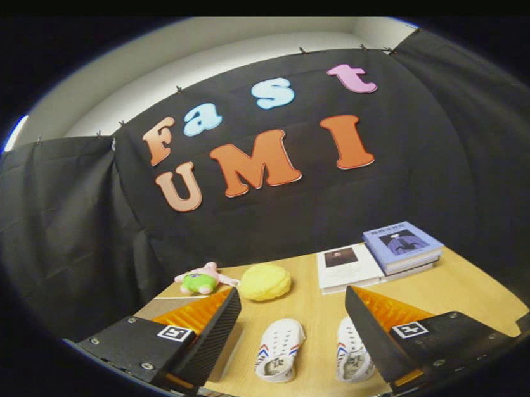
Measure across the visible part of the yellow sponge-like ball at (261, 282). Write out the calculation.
Physical size ≈ 14.2 cm
Endpoints: (240, 282), (290, 282)
Apparent size = 290 - 240 = 50 px
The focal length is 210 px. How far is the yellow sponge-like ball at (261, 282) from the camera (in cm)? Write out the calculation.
Distance = focal length × physical size / apparent size = 210 × 14.2 / 50 = 59.6 cm
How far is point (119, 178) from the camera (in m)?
0.947
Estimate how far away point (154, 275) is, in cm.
107.4
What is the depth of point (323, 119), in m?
0.796
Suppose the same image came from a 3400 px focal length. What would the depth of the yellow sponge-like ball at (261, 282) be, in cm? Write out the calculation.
Distance = focal length × physical size / apparent size = 3400 × 14.2 / 50 = 965.6 cm
